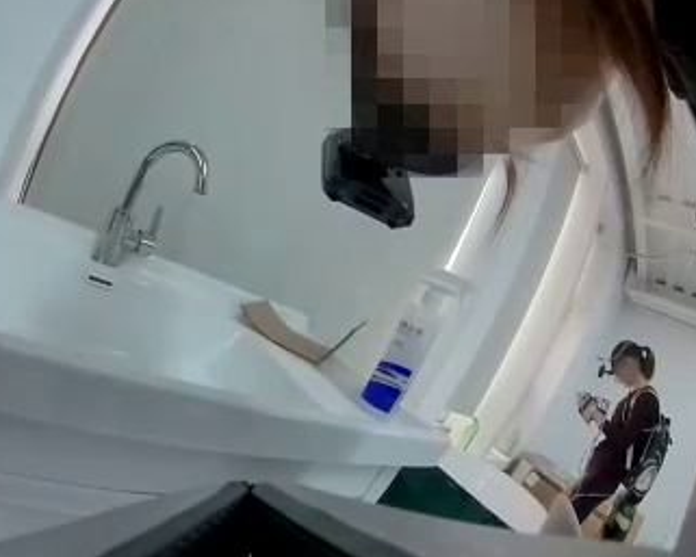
what is distance of the spot at pixel (460, 408) to the camera
Report lengths in metres. Roughly is fine. Return JSON.
=> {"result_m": 2.07}
What's the distance to the faucet near (116, 237) from the camera position? Report lengths in metres. Roughly is fine. Return JSON.
=> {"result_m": 0.49}
Out of the spot at pixel (20, 434) and the spot at pixel (467, 339), which is closer in? Return JSON.
=> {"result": "spot at pixel (20, 434)"}
Hey, which is nearer the camera, the spot at pixel (118, 89) or the spot at pixel (146, 334)? Return JSON.
=> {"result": "spot at pixel (146, 334)"}
what is distance of the spot at pixel (224, 61) to the camera
Report lengths in metres. Roughly is fine. Return JSON.
=> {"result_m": 0.76}
How far do you reckon the spot at pixel (20, 434) is from the faucet near (116, 237)? Report lengths in metres. Roughly is fine. Return JSON.
=> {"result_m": 0.42}
